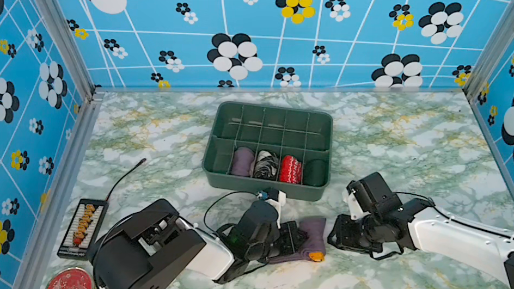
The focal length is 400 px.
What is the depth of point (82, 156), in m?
1.09
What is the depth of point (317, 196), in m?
0.99
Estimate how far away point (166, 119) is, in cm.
115.5
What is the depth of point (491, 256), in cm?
51.2
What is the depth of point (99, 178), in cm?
103.6
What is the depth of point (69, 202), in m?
0.99
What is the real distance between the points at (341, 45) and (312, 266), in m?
0.61
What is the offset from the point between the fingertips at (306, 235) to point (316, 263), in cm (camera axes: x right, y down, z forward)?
1.8, 5.5, -2.8
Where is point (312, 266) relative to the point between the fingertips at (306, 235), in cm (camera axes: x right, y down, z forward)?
0.9, 5.9, -3.3
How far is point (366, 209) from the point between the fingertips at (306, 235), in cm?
21.0
